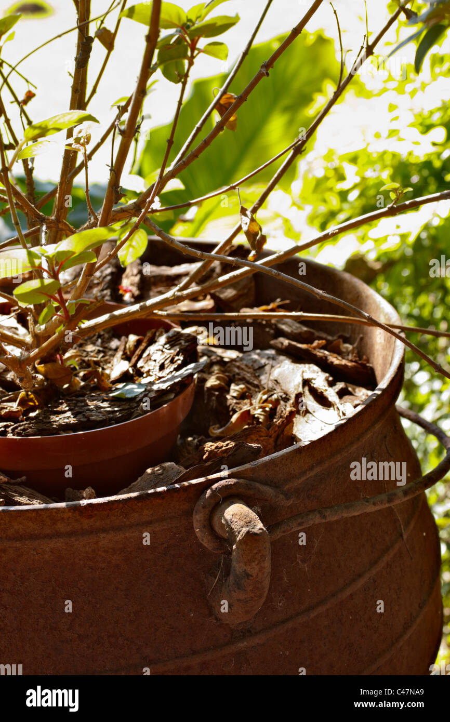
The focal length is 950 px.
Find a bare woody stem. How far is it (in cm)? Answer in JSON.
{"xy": [155, 185], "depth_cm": 66.0}
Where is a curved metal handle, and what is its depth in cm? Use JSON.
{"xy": [242, 542], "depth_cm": 59.5}
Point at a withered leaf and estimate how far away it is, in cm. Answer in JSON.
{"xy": [252, 231], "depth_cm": 66.5}
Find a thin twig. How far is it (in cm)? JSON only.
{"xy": [229, 187], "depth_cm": 72.2}
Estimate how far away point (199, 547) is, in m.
0.63
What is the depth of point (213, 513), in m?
0.61
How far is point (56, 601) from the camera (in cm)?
62.2
